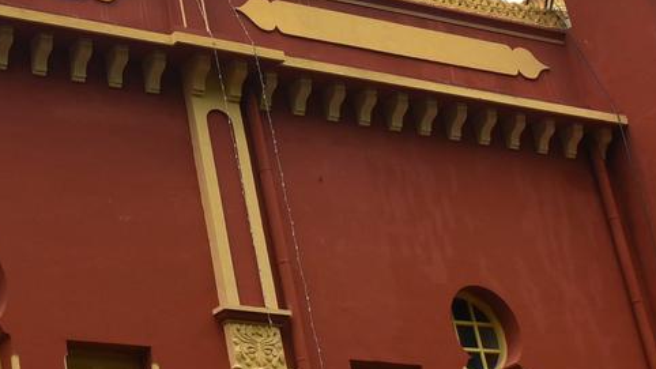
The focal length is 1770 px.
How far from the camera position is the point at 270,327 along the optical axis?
14201mm

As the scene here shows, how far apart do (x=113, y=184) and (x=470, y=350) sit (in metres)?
3.75

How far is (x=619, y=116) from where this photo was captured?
17678 millimetres

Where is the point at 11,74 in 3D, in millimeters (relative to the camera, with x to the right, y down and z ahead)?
(-2538, -882, 14103)

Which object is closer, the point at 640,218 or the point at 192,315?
the point at 192,315

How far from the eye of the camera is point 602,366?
1645 centimetres

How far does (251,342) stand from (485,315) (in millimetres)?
3073

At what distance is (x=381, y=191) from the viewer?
52.3ft

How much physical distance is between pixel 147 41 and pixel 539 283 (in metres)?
4.46

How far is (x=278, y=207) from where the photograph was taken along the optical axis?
14.9m

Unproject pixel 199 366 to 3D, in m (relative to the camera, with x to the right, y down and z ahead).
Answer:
(-1.00, 1.41, 13.76)

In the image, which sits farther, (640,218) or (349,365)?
(640,218)

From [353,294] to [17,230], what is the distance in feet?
10.3

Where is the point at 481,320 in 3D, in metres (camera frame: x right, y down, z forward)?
(1.38, 1.23, 16.22)

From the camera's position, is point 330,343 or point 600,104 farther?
point 600,104

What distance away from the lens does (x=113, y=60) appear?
1454cm

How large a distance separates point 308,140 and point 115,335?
304cm

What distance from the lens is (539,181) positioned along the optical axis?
17204 millimetres

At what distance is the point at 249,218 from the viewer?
14.7 metres

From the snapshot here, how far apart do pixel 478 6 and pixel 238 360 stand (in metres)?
5.71

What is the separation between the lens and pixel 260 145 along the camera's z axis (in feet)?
49.8
